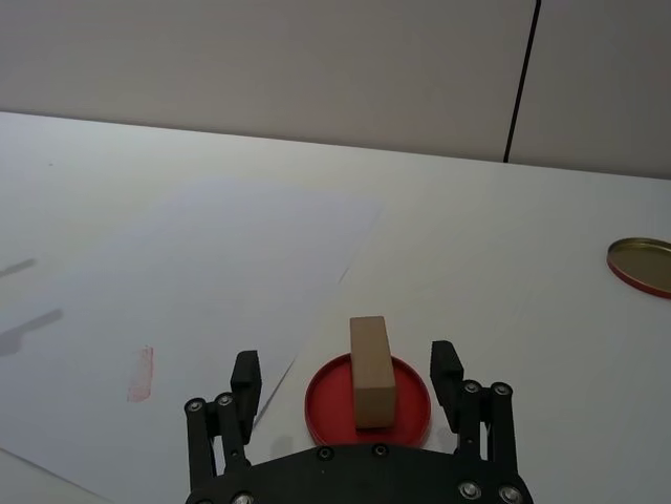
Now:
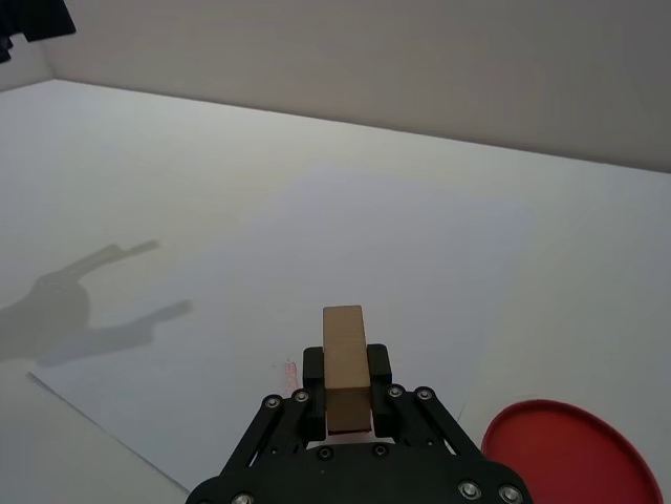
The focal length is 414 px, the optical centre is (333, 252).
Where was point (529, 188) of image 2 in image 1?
[384, 184]
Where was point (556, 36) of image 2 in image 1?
[395, 51]
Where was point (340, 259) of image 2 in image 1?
[206, 260]
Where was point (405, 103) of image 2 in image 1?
[282, 114]
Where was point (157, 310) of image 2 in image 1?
[28, 321]
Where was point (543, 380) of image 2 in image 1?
hidden
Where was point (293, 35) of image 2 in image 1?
[172, 54]
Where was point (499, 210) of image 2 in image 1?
[354, 205]
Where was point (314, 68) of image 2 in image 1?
[196, 85]
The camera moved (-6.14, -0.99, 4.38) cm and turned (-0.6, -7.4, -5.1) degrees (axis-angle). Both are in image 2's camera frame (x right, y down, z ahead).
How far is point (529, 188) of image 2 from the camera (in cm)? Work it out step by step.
Same point in image 1: (384, 184)
Lens distortion: small
Corrected for the turn = (384, 184) rotated by (0.6, 7.4, 5.1) degrees = (446, 185)
Parallax in x = 446 - 529 = -83 px
Pixels from centre = 446 - 333 = 113 px
Depth = (focal length * move right - pixels from centre * move ahead) / parallax = (414 * (-6.14) - 113 * 4.38) / (-83) = (-2541.96 - 494.94) / (-83) = -3036.9 / (-83) = 36.6 cm
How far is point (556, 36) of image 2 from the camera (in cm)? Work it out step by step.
Same point in image 1: (395, 51)
Lens distortion: small
Corrected for the turn = (395, 51) rotated by (0.6, 7.4, 5.1) degrees = (470, 48)
Parallax in x = 470 - 556 = -86 px
Pixels from centre = 470 - 333 = 137 px
Depth = (focal length * move right - pixels from centre * move ahead) / parallax = (414 * (-6.14) - 137 * 4.38) / (-86) = (-2541.96 - 600.06) / (-86) = -3142.02 / (-86) = 36.5 cm
